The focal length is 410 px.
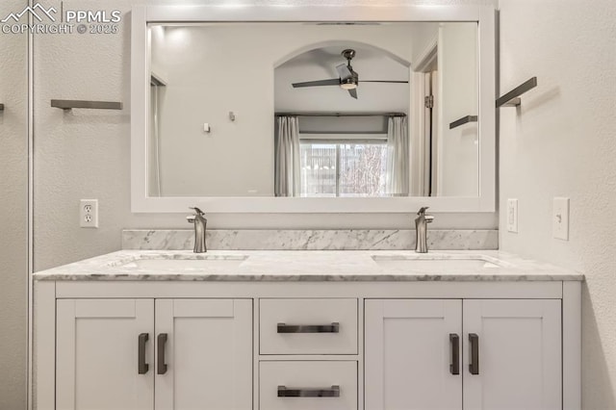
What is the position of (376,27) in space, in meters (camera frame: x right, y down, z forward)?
(0.28, -0.71, 1.66)

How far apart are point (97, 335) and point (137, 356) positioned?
0.40 feet

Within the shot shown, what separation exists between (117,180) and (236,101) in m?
0.57

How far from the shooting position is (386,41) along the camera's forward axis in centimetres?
166

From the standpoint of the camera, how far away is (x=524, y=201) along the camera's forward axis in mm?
1442

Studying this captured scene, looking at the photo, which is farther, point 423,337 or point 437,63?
point 437,63

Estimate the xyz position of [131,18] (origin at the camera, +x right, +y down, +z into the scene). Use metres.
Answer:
(-0.71, -0.75, 1.66)

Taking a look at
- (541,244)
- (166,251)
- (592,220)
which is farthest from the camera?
(166,251)

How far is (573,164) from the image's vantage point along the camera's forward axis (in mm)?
1154

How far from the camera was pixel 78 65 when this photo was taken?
1.67 metres

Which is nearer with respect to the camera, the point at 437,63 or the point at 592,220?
the point at 592,220

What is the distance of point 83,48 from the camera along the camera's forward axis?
1.67 m

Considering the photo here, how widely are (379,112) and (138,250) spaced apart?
1.10m

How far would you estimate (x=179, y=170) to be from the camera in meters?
1.67

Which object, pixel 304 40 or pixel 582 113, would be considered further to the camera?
pixel 304 40

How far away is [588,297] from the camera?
3.59 ft

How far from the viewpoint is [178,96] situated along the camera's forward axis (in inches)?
65.4

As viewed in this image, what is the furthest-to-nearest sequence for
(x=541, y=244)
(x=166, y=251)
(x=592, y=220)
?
(x=166, y=251) > (x=541, y=244) > (x=592, y=220)

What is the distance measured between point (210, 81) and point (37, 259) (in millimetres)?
1004

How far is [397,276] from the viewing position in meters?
1.12

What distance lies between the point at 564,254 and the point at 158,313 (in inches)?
45.9

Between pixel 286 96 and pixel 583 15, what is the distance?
1.00m

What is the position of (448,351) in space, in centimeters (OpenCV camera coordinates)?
(38, 40, 112)
